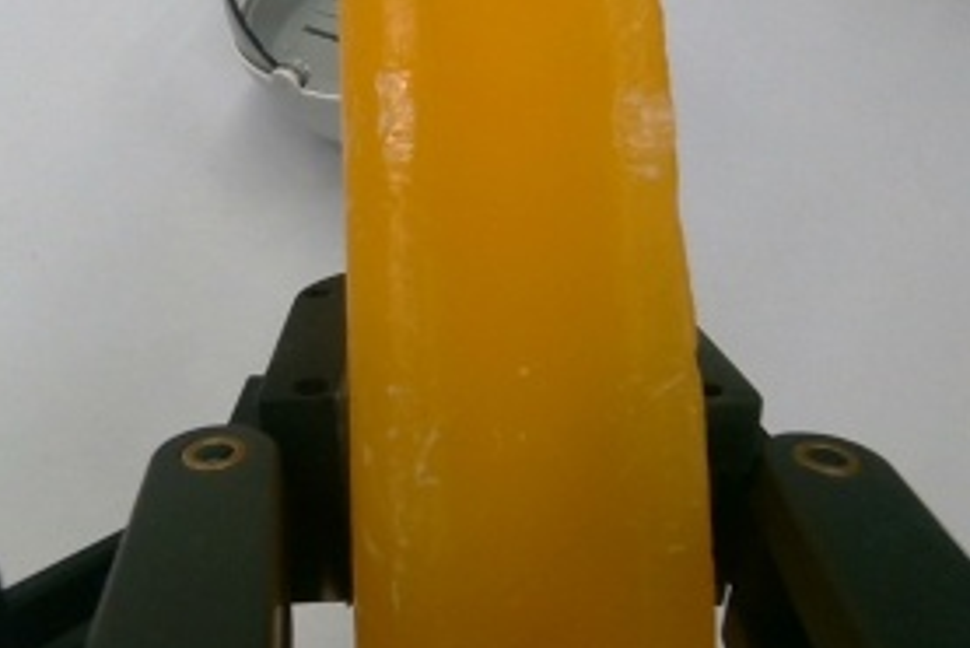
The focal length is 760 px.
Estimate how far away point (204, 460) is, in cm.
7.9
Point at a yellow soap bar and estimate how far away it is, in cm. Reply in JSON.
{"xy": [527, 429], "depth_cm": 7.2}
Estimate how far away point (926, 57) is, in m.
0.27
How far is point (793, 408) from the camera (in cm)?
23.3
